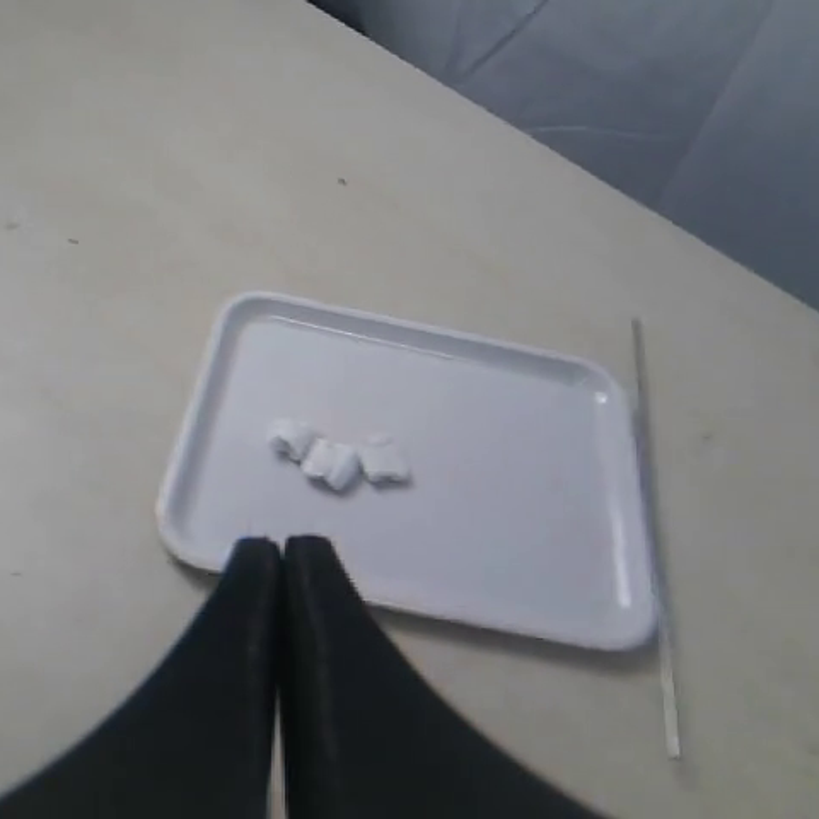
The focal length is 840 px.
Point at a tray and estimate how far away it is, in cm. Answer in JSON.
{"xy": [516, 533], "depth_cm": 45.4}
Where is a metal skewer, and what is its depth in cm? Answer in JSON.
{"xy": [649, 473], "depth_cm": 49.7}
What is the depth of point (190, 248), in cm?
56.3
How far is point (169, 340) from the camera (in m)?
0.508
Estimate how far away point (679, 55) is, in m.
0.721
